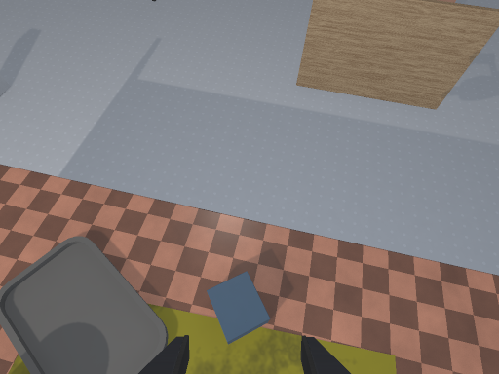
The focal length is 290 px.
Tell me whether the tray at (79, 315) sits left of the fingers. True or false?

true

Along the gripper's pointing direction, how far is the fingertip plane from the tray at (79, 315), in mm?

211 millimetres forward.

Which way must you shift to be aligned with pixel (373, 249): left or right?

Looks like right.

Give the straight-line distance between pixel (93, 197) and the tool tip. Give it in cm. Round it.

Pixel (93, 197) is 40 centimetres away.

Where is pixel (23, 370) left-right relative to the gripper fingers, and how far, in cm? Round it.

Close to 24 centimetres left.

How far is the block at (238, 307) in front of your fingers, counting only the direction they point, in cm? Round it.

The block at (238, 307): 19 centimetres.

